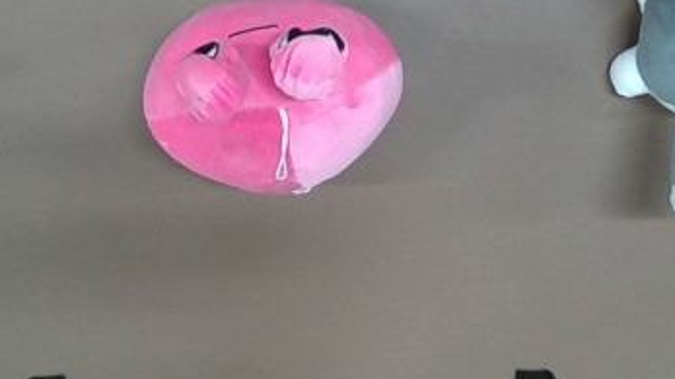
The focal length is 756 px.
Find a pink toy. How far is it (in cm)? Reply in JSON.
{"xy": [275, 90], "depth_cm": 48.4}
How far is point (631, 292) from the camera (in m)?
0.661
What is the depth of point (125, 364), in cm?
67.8
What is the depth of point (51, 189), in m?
0.654
